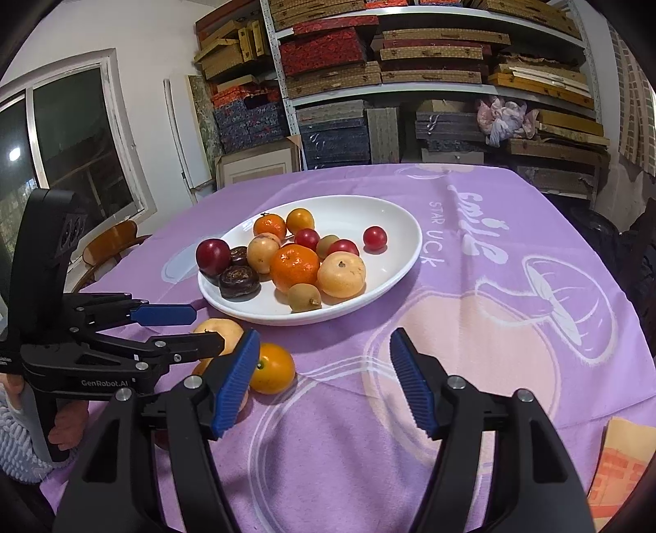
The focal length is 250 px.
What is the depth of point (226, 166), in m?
1.479
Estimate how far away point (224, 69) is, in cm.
118.2
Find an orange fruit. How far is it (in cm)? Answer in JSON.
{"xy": [294, 263], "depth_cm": 22.1}
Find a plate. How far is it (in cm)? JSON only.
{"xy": [345, 215], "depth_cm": 35.6}
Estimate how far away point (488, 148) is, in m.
0.988
